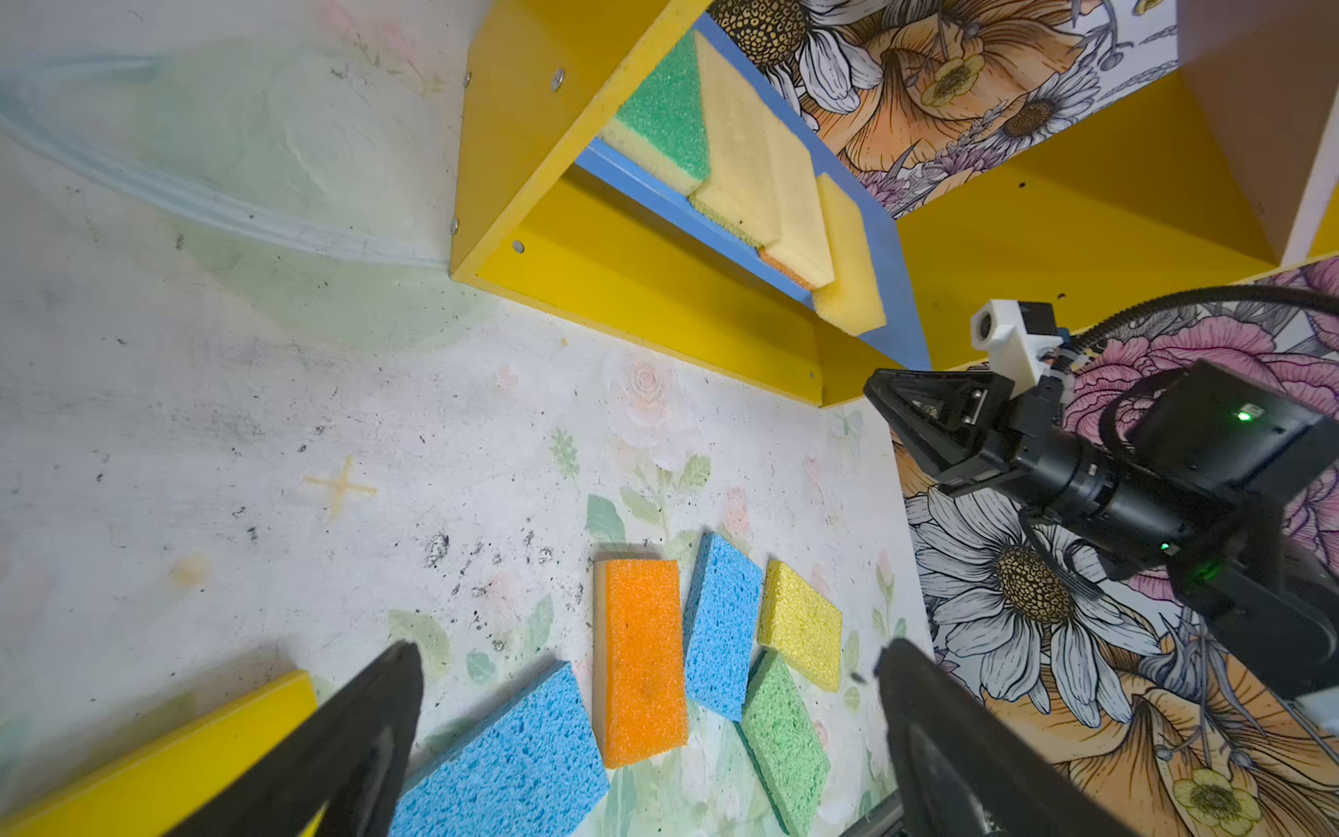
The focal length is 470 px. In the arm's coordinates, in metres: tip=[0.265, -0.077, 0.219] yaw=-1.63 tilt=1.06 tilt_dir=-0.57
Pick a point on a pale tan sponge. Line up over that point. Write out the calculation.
Pale tan sponge: pixel (848, 303)
Where the gripper would land: (374, 642)
Offset right in the picture ≈ 0.252 m
Offset up in the picture ≈ 0.220 m
Picture right, in the arm's axes = (cos(yaw), sin(yaw)) = (cos(-1.63), sin(-1.63)) = (-0.059, -0.998)
Picture up, in the arm's axes = (-sin(yaw), cos(yaw)) = (0.998, -0.059)
Move = offset right · picture right + offset up · picture up = 0.252 · (-0.059, -0.998) + 0.220 · (0.998, -0.059) = (0.205, -0.264) m
New position = tip + move = (0.265, -0.077) + (0.205, -0.264) = (0.470, -0.341) m
Distance to move = √(0.205² + (-0.264)²) = 0.334 m
Already lined up (within 0.02 m)? 0.334 ≥ 0.02, so no
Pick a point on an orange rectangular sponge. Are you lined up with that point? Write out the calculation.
Orange rectangular sponge: pixel (639, 702)
Where the gripper would land: (374, 642)
Offset right in the picture ≈ 0.164 m
Offset up in the picture ≈ -0.038 m
Picture right, in the arm's axes = (cos(yaw), sin(yaw)) = (cos(-1.63), sin(-1.63)) = (-0.059, -0.998)
Picture up, in the arm's axes = (-sin(yaw), cos(yaw)) = (0.998, -0.059)
Move = offset right · picture right + offset up · picture up = 0.164 · (-0.059, -0.998) + (-0.038) · (0.998, -0.059) = (-0.048, -0.161) m
New position = tip + move = (0.265, -0.077) + (-0.048, -0.161) = (0.217, -0.238) m
Distance to move = √((-0.048)² + (-0.161)²) = 0.168 m
Lined up (within 0.02 m)? 0.168 ≥ 0.02, so no
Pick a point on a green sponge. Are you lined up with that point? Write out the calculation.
Green sponge: pixel (778, 734)
Where the gripper would land: (374, 642)
Offset right in the picture ≈ 0.322 m
Offset up in the picture ≈ -0.076 m
Picture right, in the arm's axes = (cos(yaw), sin(yaw)) = (cos(-1.63), sin(-1.63)) = (-0.059, -0.998)
Picture up, in the arm's axes = (-sin(yaw), cos(yaw)) = (0.998, -0.059)
Move = offset right · picture right + offset up · picture up = 0.322 · (-0.059, -0.998) + (-0.076) · (0.998, -0.059) = (-0.095, -0.317) m
New position = tip + move = (0.265, -0.077) + (-0.095, -0.317) = (0.170, -0.394) m
Distance to move = √((-0.095)² + (-0.317)²) = 0.331 m
Lined up (within 0.02 m)? 0.331 ≥ 0.02, so no
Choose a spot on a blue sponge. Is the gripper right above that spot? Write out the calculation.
Blue sponge: pixel (727, 577)
Where the gripper would land: (374, 642)
Offset right in the picture ≈ 0.267 m
Offset up in the picture ≈ 0.040 m
Picture right, in the arm's axes = (cos(yaw), sin(yaw)) = (cos(-1.63), sin(-1.63)) = (-0.059, -0.998)
Picture up, in the arm's axes = (-sin(yaw), cos(yaw)) = (0.998, -0.059)
Move = offset right · picture right + offset up · picture up = 0.267 · (-0.059, -0.998) + 0.040 · (0.998, -0.059) = (0.024, -0.269) m
New position = tip + move = (0.265, -0.077) + (0.024, -0.269) = (0.289, -0.346) m
Distance to move = √(0.024² + (-0.269)²) = 0.270 m
Lined up (within 0.02 m)? 0.270 ≥ 0.02, so no
